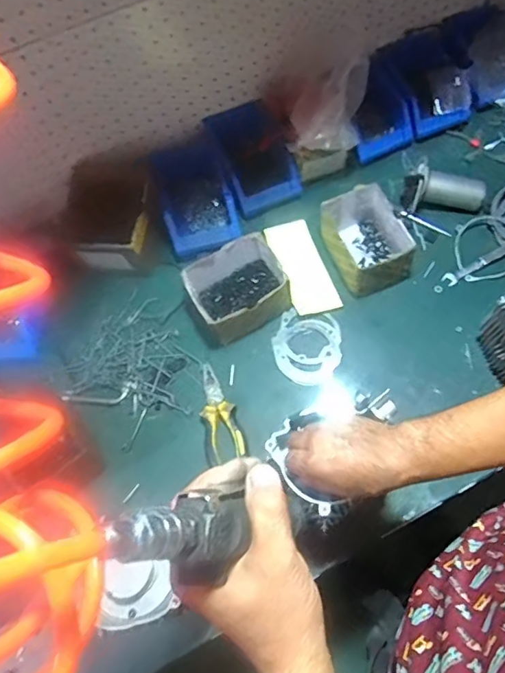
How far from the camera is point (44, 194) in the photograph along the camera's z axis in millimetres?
926

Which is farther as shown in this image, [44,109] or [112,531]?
[44,109]

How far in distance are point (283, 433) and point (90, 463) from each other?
34.4 centimetres

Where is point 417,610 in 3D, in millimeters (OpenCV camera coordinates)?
(131, 217, 393)

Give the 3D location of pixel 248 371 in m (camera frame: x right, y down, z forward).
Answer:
(-0.004, 0.057, 0.845)

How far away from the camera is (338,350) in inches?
33.20

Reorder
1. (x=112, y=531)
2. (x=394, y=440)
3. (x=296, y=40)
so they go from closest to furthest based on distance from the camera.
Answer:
(x=112, y=531) → (x=394, y=440) → (x=296, y=40)

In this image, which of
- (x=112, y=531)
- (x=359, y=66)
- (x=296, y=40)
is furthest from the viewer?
(x=296, y=40)

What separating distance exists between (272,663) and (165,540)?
0.12 meters

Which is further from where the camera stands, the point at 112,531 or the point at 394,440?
the point at 394,440

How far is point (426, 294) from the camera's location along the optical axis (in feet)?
2.87

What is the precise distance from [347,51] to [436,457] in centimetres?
80.5

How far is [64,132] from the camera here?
0.86m

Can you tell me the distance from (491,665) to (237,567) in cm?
15.5

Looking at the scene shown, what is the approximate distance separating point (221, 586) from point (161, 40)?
30.10 inches

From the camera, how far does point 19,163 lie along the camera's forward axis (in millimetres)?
877

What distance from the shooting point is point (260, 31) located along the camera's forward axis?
0.85 meters

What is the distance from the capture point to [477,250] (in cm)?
87.7

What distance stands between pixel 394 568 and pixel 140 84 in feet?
3.78

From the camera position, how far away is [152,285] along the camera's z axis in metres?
0.93

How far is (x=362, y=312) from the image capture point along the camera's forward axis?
87.9cm

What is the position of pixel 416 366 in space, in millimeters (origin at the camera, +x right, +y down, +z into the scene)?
(271, 50, 824)

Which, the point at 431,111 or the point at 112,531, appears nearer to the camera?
the point at 112,531
